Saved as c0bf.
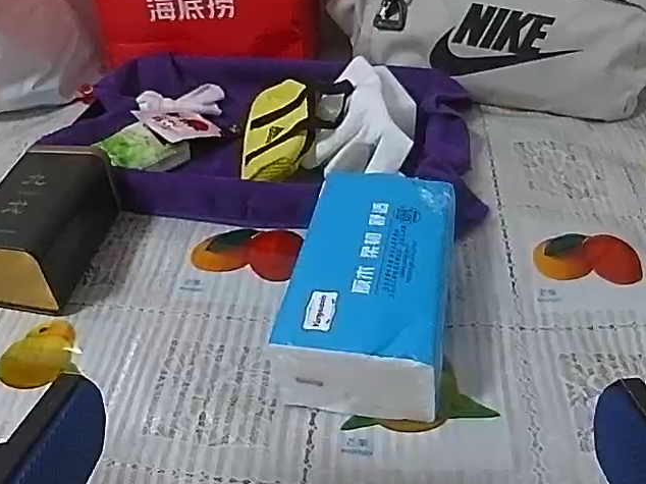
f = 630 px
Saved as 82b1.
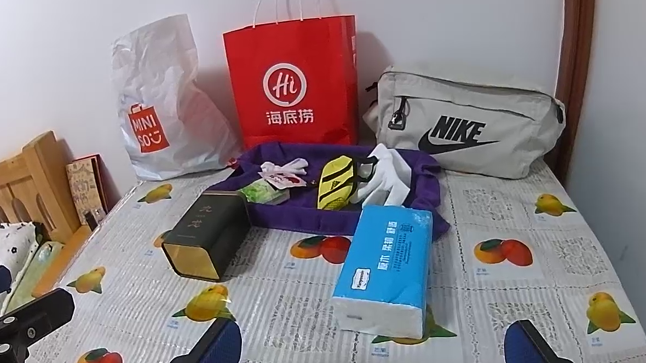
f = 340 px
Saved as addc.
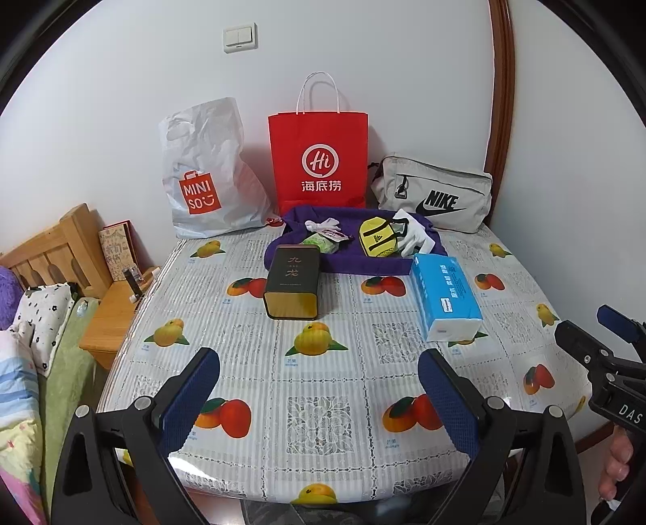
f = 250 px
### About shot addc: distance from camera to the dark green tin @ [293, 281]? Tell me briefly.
That's 36.6 centimeters.

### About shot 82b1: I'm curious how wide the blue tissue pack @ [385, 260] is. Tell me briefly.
My estimate is 8.9 centimeters.

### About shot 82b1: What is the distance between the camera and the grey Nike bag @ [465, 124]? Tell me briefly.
56.2 centimeters, roughly.

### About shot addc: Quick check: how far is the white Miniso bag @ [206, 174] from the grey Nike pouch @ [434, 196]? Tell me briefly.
My estimate is 54.7 centimeters.

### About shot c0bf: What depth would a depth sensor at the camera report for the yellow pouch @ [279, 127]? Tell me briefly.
Approximately 51.5 centimeters.

